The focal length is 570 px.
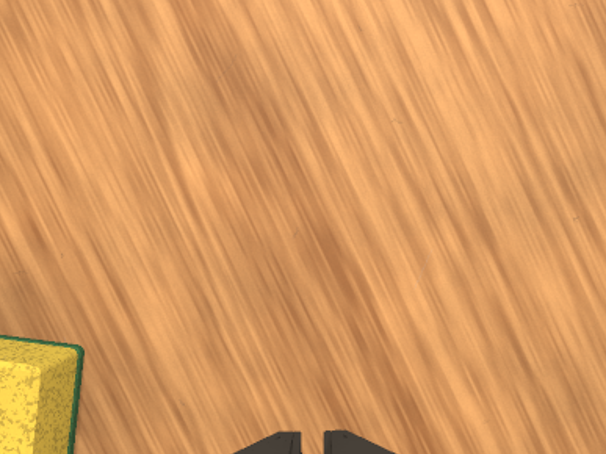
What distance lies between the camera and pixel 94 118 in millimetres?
253

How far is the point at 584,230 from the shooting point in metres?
0.243

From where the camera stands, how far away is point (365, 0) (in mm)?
248

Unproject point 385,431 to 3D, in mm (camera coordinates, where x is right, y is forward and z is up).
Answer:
(37, 246, -90)

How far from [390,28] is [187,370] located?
17.2 cm

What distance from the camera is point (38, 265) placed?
25.4 centimetres

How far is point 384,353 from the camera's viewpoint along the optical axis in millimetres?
246

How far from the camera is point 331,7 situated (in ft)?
0.815

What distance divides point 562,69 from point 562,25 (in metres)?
0.018

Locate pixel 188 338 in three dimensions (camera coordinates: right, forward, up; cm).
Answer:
(-5.0, 25.1, -5.0)

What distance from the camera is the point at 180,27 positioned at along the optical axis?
0.825ft

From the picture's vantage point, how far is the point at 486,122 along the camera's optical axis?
0.245 meters

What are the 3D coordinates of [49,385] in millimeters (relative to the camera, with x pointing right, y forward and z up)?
(-98, 222, -62)

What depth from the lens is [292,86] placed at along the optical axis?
24.9 centimetres
